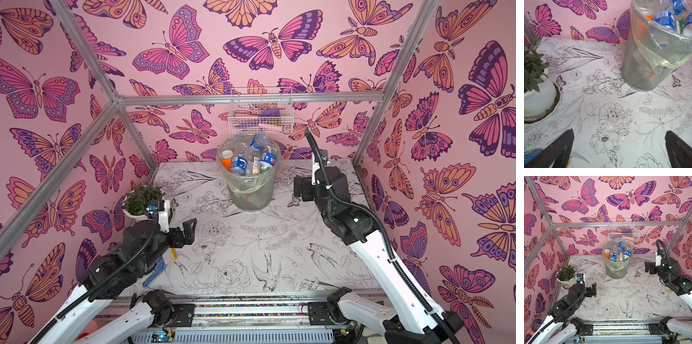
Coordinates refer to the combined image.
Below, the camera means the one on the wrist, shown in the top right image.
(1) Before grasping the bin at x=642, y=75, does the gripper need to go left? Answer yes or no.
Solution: No
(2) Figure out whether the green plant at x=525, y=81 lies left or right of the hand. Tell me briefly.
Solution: Should be left.
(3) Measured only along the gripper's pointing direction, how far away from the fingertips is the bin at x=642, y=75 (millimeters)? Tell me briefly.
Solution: About 287 mm.
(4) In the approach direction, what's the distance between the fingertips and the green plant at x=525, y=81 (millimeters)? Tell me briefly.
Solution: 125 mm in the pointing direction.
